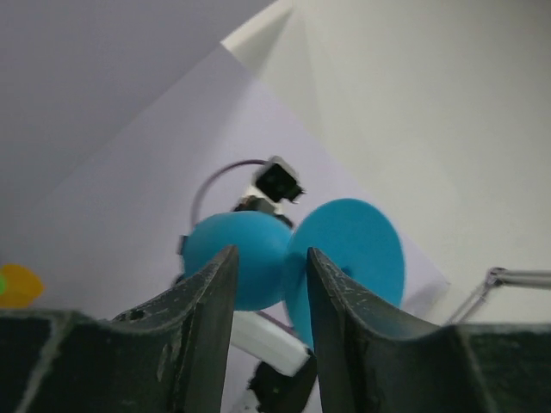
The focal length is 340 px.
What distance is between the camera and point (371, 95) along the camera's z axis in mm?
1081

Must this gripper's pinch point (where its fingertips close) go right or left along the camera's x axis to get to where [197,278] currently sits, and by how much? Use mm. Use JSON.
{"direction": "left", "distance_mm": 24}

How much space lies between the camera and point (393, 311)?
0.079m

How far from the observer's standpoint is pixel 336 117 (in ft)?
3.471

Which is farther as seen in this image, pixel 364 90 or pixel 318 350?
pixel 364 90

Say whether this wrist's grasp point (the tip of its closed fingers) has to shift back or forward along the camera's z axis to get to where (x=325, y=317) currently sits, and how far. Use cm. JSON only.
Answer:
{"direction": "back", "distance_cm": 5.6}

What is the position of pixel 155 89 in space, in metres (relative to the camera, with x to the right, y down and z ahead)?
(-0.338, -0.339, 0.950)

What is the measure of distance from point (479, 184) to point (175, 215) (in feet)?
3.179

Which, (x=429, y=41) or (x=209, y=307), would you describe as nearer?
(x=209, y=307)

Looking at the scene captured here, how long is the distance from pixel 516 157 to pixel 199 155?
1045 mm

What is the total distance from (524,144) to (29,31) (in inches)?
55.31

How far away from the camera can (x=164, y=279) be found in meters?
0.906

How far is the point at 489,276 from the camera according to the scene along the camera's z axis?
2.972 feet

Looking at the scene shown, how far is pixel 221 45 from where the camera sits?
102.8 cm

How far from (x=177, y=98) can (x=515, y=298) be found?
3.895 ft

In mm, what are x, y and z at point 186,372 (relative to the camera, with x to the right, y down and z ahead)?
(-17, 32, 66)

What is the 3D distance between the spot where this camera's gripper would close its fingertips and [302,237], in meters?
0.015

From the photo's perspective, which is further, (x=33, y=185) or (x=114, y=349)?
(x=33, y=185)

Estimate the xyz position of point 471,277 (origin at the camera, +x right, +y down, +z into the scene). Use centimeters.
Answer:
(61.7, 21.6, 104.8)

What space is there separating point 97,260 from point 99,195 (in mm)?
182

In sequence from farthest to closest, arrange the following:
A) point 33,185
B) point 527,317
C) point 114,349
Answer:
point 527,317
point 33,185
point 114,349

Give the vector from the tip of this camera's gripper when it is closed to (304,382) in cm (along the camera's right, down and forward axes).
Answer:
(4.8, 27.2, 41.1)

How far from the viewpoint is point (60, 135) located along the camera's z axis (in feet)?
2.725

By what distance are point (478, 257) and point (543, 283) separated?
341 millimetres

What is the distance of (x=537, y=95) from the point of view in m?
1.165

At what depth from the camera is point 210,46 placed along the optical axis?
3.213ft

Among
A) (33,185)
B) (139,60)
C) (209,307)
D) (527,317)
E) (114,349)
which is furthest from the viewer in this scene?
(527,317)
